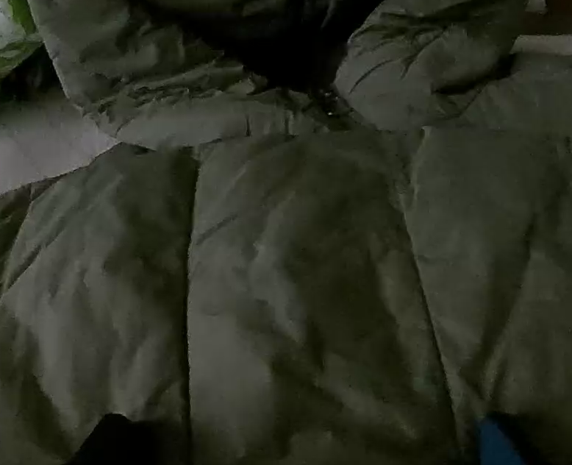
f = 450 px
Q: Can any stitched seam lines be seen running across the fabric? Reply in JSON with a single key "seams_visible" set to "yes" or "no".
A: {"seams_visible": "yes"}
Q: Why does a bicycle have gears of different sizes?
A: Different gear sizes let the rider trade pedalling effort for speed, which helps on hills and flat roads.
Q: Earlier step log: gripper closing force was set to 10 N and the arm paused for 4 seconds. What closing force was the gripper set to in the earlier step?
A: 10 N
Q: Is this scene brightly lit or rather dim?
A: It is rather dim, with much of the scene in dark shadow.
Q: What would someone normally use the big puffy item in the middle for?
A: It is normally worn to keep the body warm in cold weather.
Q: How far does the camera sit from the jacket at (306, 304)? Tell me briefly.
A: 0.125 m, roughly.
